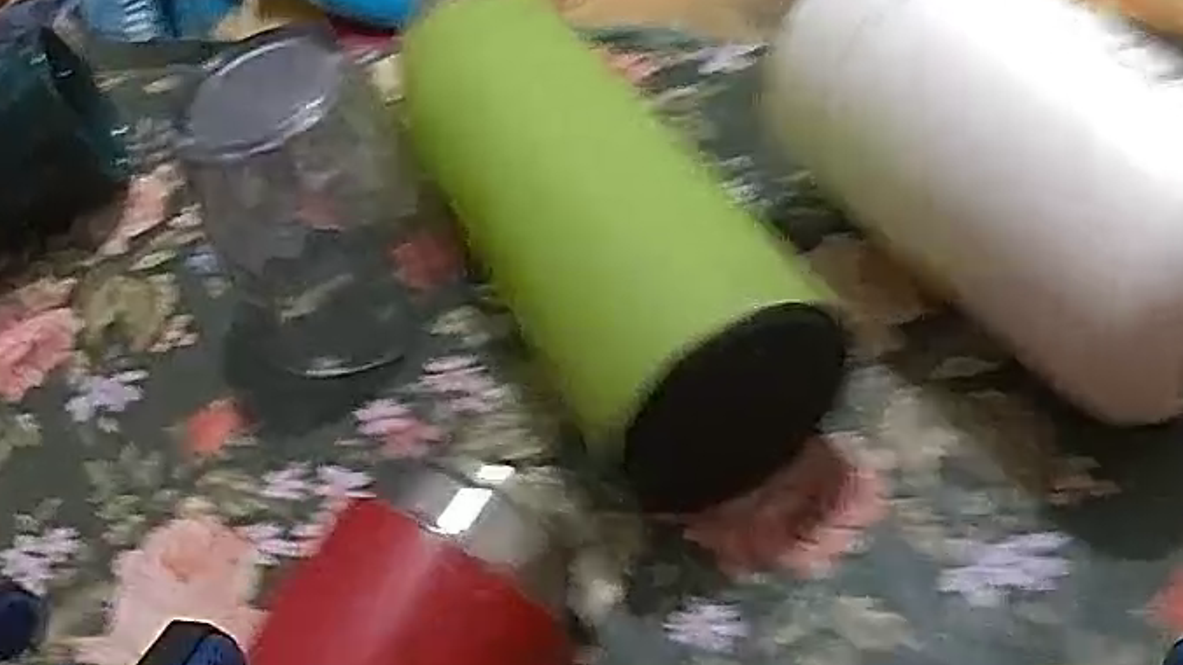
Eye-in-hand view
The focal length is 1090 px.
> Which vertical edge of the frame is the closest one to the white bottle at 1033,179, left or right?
right
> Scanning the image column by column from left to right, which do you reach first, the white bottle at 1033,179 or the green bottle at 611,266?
the green bottle
